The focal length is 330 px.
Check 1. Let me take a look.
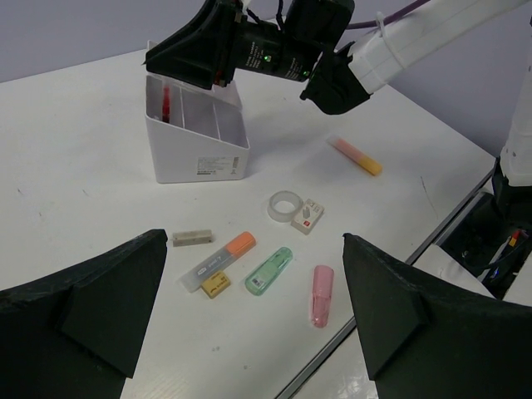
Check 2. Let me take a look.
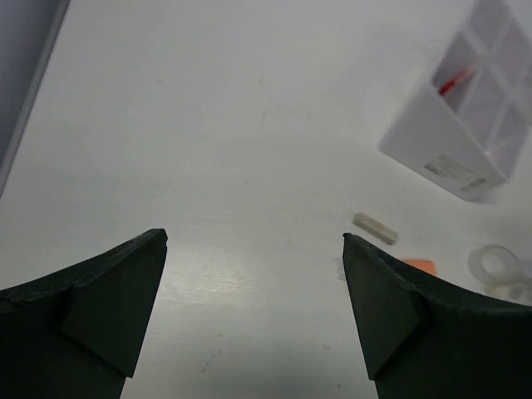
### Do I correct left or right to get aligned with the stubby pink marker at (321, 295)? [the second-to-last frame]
right

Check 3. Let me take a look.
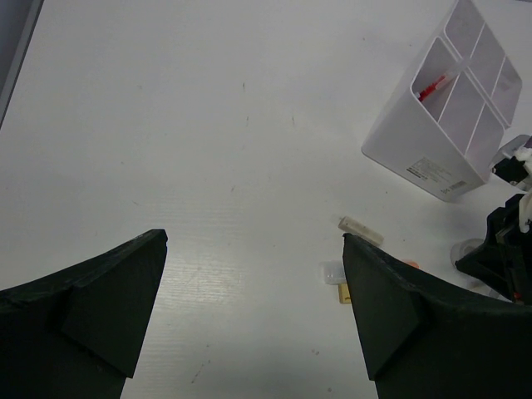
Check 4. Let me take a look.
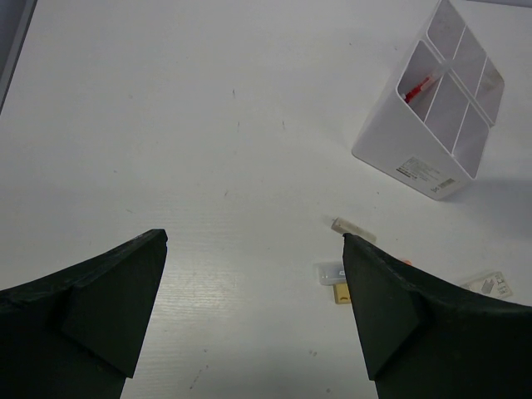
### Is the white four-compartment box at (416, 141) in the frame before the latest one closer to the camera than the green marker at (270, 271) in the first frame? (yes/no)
yes

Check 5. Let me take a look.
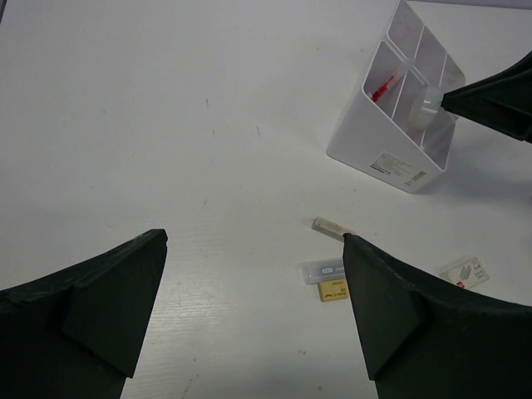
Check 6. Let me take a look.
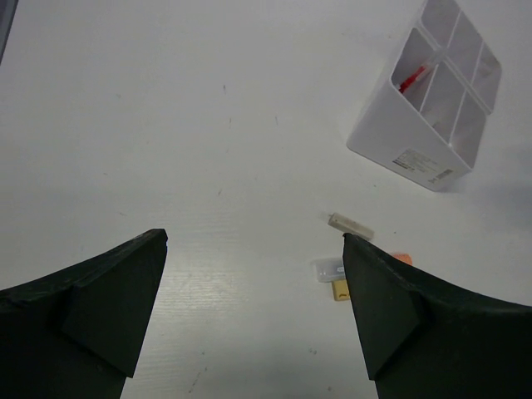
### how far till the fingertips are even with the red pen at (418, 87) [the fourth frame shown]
28.6 cm

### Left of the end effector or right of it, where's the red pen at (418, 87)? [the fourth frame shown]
right

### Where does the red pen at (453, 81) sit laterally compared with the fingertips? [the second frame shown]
right by 22.6 cm

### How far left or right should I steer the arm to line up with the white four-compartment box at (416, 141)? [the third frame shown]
right by 18.0 cm

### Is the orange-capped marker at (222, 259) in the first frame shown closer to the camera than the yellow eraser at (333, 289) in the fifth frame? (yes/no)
no

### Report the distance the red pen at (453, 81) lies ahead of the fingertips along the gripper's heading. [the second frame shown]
27.4 cm

